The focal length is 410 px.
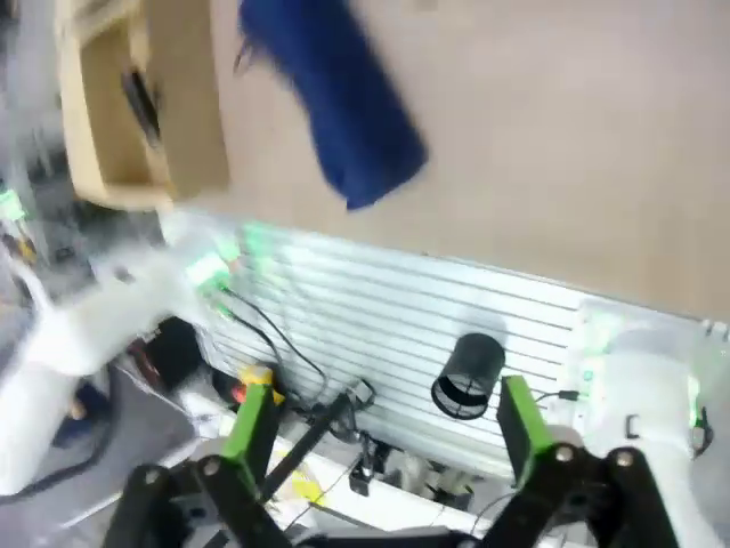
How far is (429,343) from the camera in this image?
62.1 cm

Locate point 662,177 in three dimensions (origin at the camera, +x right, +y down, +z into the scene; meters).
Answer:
(0.226, -0.079, 0.248)

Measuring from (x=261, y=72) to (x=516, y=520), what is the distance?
427 mm

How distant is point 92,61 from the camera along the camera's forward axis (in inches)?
16.15

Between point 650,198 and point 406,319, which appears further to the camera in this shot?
point 406,319

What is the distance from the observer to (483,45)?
0.889 ft

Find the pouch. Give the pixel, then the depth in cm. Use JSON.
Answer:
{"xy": [332, 96], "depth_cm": 27.6}

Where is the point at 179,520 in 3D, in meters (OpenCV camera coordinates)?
(-0.051, 0.065, 0.090)

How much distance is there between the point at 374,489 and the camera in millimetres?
713

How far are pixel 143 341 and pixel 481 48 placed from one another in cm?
207.2

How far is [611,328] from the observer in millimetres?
447

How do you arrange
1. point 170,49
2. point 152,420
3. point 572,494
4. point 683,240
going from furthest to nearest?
point 152,420
point 170,49
point 683,240
point 572,494

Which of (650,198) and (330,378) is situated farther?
(330,378)

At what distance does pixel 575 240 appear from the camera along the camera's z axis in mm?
308

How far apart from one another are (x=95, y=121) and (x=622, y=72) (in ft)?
1.971

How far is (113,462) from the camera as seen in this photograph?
273.1 centimetres

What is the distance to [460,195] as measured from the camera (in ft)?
1.124

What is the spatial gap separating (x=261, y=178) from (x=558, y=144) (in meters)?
0.315
